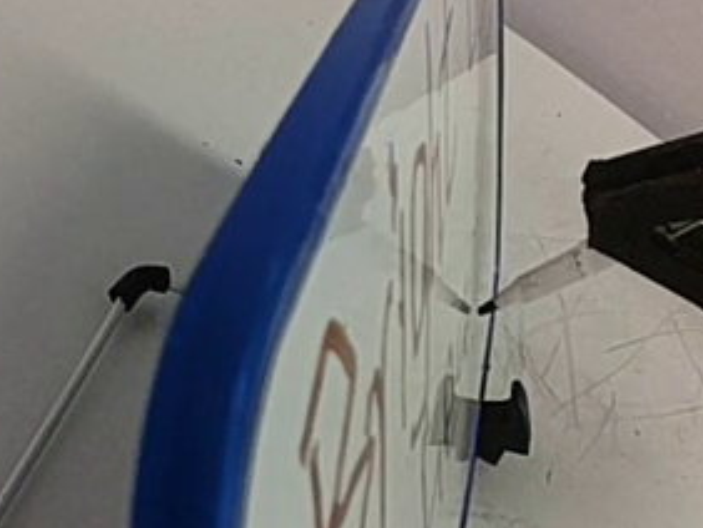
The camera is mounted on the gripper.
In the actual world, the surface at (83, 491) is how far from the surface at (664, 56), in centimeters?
62.1 centimeters
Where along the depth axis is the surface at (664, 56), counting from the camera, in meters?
0.694 meters
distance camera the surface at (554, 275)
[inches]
9.0 inches
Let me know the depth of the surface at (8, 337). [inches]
11.3 inches
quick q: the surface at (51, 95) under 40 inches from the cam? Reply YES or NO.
YES
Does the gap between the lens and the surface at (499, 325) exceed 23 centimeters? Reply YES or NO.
YES
